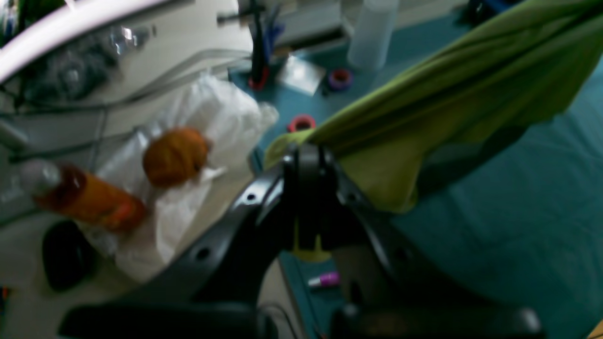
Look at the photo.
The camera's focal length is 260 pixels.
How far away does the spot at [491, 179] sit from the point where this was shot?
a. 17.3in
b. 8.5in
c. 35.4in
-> a. 17.3in
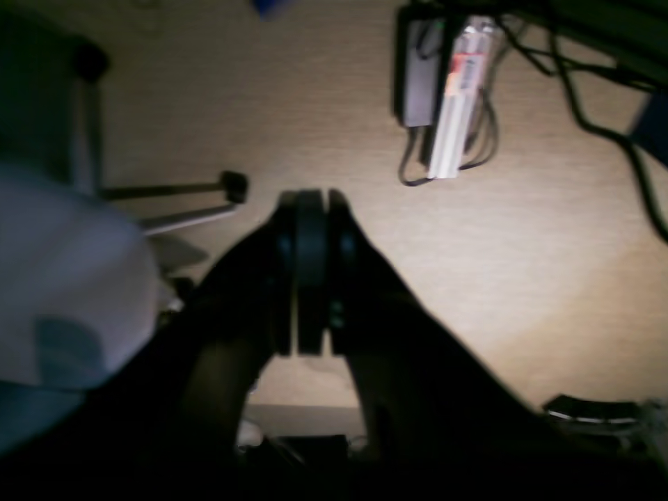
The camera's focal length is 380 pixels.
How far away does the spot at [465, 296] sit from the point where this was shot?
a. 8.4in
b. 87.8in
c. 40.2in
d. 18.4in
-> c. 40.2in
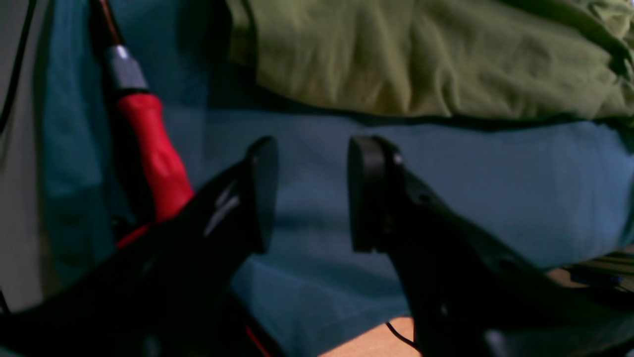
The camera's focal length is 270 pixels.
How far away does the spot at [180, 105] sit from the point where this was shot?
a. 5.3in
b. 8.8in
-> a. 5.3in
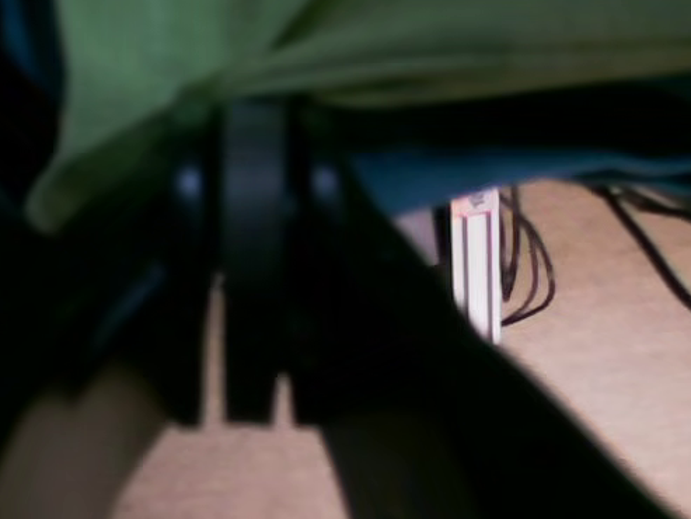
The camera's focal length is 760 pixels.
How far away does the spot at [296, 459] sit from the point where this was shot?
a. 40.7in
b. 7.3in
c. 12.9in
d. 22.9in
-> a. 40.7in
